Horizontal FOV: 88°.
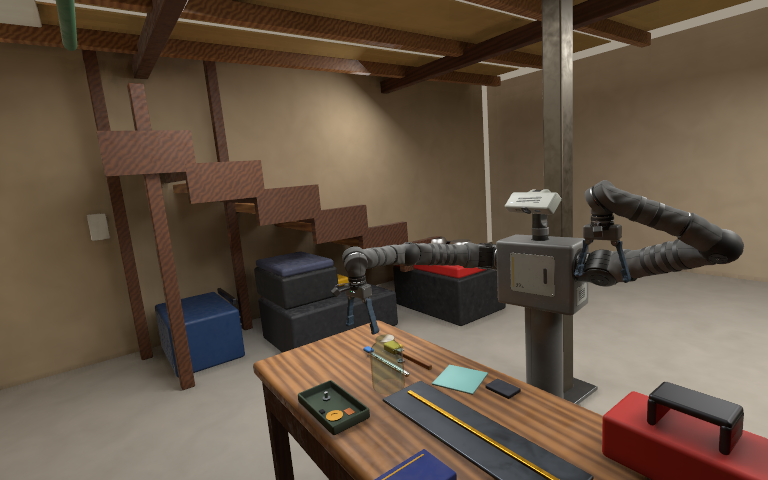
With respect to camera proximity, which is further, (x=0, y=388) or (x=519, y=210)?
(x=0, y=388)

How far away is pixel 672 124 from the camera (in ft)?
16.990

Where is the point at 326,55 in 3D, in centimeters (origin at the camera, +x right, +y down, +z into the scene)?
(-64.4, -206.7, 448.6)

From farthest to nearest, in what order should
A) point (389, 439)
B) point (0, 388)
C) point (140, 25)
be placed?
point (0, 388), point (140, 25), point (389, 439)

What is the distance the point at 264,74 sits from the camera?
4.665 meters

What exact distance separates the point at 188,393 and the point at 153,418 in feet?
1.099

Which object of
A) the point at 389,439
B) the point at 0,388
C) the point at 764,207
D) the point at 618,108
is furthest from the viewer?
the point at 618,108

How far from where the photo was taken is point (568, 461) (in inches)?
41.20

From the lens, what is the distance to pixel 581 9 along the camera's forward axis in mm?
3339

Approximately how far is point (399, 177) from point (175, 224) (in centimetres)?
308.8

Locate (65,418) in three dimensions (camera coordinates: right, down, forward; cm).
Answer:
(-238.5, 133.7, 299.9)

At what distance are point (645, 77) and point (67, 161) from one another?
6.756 m

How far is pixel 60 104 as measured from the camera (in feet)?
11.852

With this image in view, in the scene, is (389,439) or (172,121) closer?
(389,439)

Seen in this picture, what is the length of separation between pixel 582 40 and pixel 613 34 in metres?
0.645

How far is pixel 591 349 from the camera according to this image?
340.6 centimetres

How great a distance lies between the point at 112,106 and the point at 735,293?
22.200ft

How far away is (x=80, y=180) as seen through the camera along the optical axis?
3.744 m

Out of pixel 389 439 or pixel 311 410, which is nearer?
pixel 389 439

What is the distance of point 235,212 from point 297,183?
969 millimetres

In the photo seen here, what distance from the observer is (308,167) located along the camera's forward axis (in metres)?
5.093

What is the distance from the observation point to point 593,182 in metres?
6.103

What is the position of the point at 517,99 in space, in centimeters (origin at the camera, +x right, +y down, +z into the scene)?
(230.2, -242.3, 690.7)
